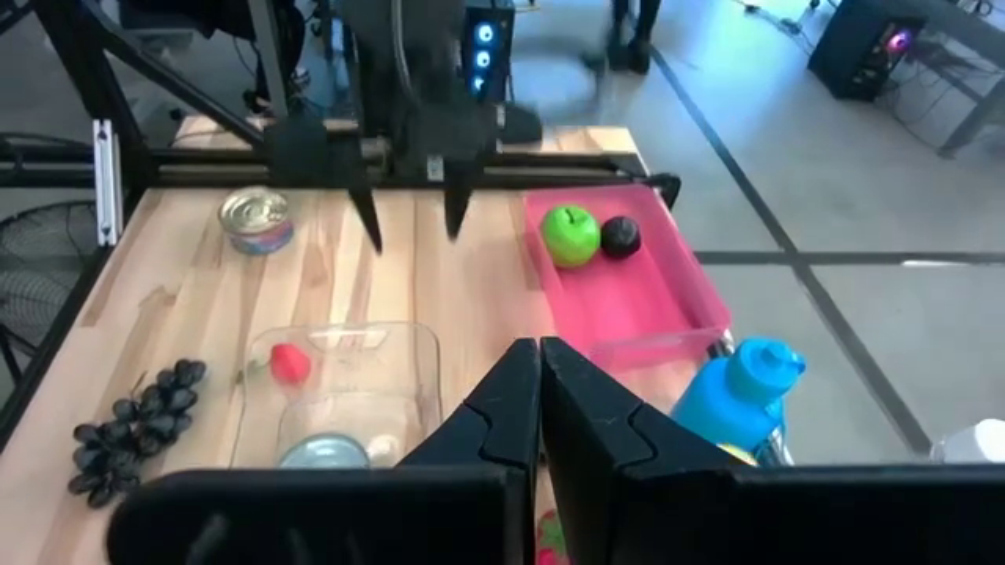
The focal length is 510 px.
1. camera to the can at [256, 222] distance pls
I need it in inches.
24.9 inches.
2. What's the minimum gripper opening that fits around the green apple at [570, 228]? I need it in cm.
7.3 centimetres.
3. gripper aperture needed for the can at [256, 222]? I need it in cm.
7.7 centimetres.
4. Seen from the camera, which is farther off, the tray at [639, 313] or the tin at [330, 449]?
The tray.
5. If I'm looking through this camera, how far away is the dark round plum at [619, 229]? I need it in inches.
26.9 inches.
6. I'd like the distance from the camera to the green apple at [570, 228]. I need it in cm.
64.3 centimetres.
